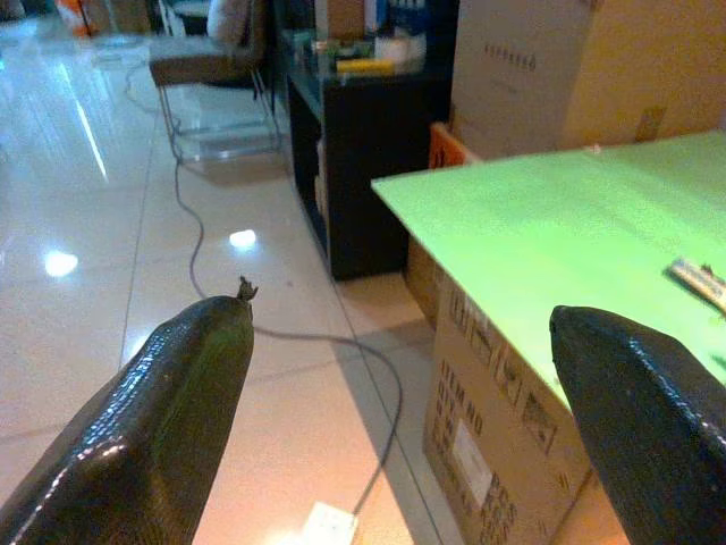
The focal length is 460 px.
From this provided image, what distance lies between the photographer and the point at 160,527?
0.063 meters

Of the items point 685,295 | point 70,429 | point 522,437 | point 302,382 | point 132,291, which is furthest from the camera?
point 132,291

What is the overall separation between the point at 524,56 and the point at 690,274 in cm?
44.3

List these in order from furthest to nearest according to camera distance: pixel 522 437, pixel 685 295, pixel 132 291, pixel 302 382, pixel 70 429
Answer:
pixel 132 291 → pixel 302 382 → pixel 522 437 → pixel 685 295 → pixel 70 429

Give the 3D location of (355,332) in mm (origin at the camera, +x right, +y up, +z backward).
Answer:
(-31, -137, -1077)

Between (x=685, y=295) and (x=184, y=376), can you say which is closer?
(x=184, y=376)

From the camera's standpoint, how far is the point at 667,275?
409 mm

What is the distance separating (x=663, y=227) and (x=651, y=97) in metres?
0.287

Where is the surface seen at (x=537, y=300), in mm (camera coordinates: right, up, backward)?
(140, -22, -382)

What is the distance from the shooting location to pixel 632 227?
1.576 ft

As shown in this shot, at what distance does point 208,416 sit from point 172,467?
12 millimetres

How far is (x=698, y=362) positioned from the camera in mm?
70

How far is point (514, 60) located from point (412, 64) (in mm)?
318

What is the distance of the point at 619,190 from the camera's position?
1.807 ft

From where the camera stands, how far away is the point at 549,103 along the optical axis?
2.158ft

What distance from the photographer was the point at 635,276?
407 millimetres

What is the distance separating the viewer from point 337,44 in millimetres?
1067

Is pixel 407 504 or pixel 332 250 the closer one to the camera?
pixel 407 504

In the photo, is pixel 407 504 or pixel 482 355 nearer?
pixel 482 355

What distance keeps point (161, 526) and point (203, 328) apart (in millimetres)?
29

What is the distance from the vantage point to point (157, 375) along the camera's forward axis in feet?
0.219

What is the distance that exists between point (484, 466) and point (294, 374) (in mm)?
479

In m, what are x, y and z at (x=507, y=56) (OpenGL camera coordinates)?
(0.220, 0.344, -0.726)
